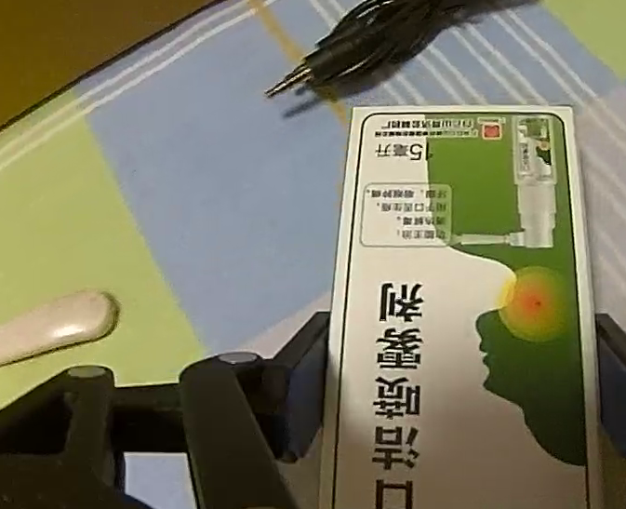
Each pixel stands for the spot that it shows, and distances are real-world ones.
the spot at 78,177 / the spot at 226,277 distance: 6.3 cm
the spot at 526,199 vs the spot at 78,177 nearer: the spot at 526,199
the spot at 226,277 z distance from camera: 19.1 cm
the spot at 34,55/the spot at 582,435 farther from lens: the spot at 34,55
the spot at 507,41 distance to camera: 20.1 cm
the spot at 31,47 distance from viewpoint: 20.1 cm
